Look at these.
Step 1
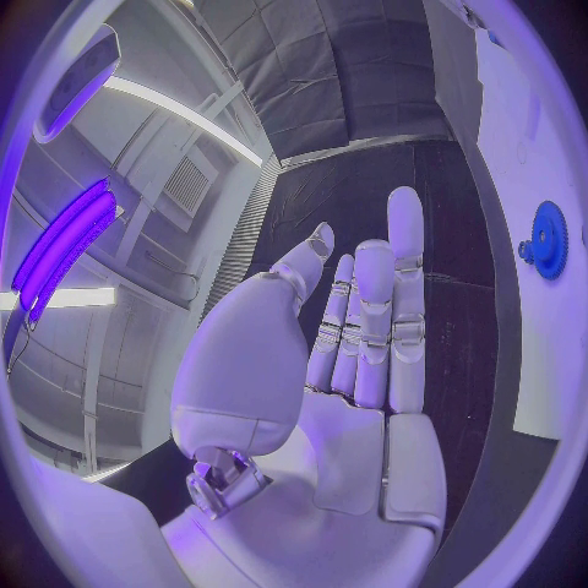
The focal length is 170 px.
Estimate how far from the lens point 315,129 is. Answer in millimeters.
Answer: In this image, the depth of point 315,129 is roughly 887mm.
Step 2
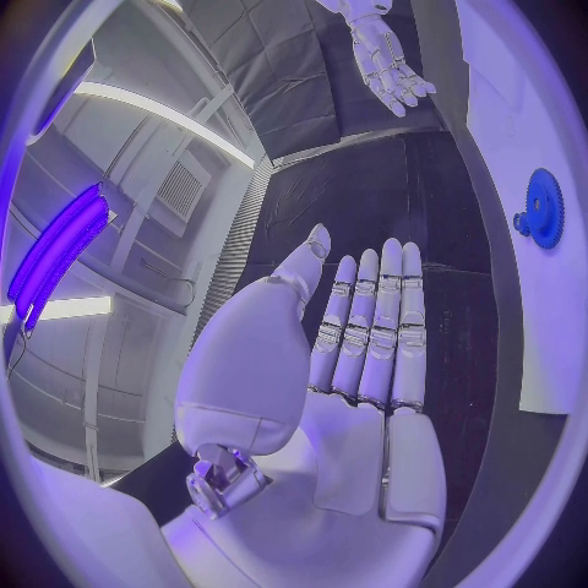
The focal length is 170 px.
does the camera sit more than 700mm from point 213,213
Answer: yes
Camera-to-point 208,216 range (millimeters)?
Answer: Point 208,216 has a depth from the camera of 1796mm.
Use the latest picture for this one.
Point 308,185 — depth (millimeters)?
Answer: The z-distance from the camera to point 308,185 is 1056mm.
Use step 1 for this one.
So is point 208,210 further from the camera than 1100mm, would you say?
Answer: yes
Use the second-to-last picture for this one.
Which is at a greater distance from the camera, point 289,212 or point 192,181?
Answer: From the camera's viewpoint, the farther of point 289,212 and point 192,181 is point 192,181.
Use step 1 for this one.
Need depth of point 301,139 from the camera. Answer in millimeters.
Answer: Along the camera's viewing axis, point 301,139 is 974mm out.
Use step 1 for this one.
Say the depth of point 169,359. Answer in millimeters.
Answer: Point 169,359 appears at a camera distance of 1461mm.
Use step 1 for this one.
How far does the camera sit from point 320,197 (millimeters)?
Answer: The distance from the camera to point 320,197 is 1007mm.
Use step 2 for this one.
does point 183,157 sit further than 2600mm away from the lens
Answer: no
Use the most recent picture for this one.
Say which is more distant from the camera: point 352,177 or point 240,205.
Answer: Between point 352,177 and point 240,205, the more distant from the lens is point 240,205.
